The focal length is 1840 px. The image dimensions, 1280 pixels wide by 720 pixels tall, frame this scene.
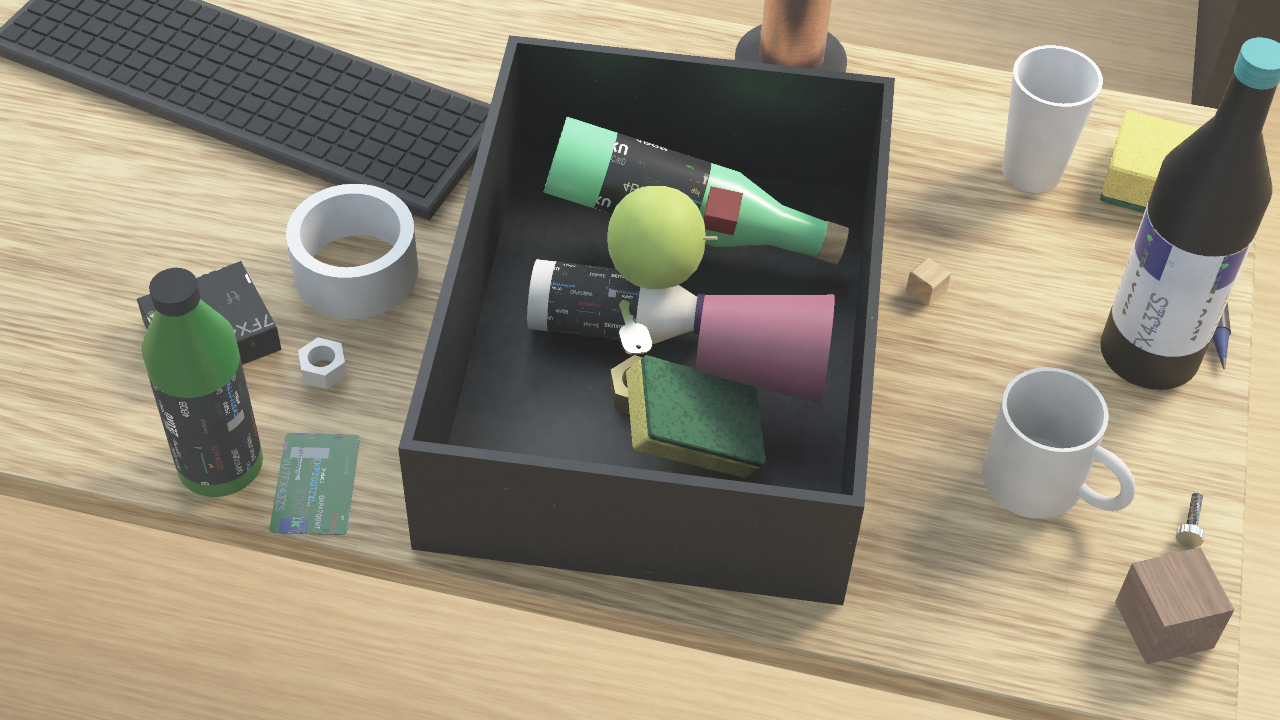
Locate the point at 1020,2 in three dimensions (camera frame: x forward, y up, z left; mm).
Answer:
(2821, 548, -584)

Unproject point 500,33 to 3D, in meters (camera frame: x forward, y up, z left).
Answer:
(1.608, 0.286, 0.122)

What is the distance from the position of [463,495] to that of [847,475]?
26.2 cm

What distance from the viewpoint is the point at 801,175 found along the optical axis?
1.494 m

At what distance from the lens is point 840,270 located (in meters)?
1.442

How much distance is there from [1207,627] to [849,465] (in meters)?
0.257

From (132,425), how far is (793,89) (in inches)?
21.96

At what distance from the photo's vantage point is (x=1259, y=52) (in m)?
1.168

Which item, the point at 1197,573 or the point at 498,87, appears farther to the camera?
the point at 498,87

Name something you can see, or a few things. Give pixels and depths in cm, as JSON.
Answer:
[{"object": "key", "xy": [633, 333], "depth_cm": 134.0}, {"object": "nut", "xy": [322, 353], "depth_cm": 137.1}]

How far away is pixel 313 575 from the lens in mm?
2153

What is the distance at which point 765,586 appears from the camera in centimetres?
125.1

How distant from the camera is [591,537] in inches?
48.52

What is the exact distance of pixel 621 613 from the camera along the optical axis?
4.102 feet

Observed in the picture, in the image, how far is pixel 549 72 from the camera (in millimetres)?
1444

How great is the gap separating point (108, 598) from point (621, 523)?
1.106 meters

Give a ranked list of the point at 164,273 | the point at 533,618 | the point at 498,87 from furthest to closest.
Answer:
the point at 533,618, the point at 498,87, the point at 164,273

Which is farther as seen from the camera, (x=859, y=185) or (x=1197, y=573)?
(x=859, y=185)
